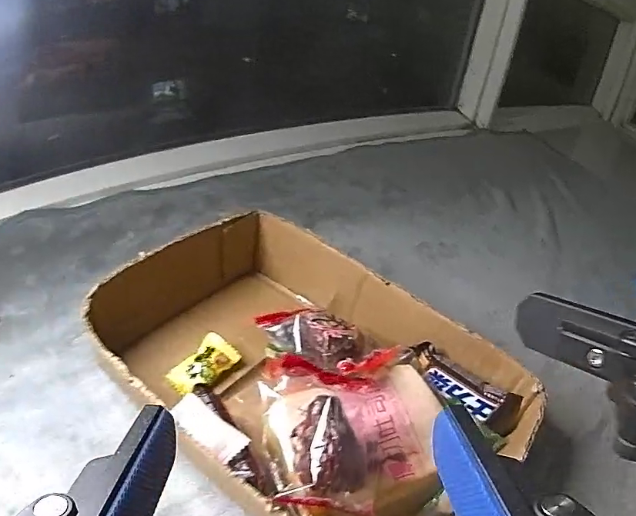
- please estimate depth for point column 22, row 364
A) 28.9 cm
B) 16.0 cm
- A) 28.9 cm
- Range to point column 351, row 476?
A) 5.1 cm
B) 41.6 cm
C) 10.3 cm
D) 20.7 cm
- D) 20.7 cm
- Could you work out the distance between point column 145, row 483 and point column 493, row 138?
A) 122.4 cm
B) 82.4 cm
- B) 82.4 cm
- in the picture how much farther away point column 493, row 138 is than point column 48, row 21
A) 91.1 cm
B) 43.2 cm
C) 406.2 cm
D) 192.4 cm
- B) 43.2 cm
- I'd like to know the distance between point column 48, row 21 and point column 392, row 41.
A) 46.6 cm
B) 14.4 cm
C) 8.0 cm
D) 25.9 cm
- A) 46.6 cm
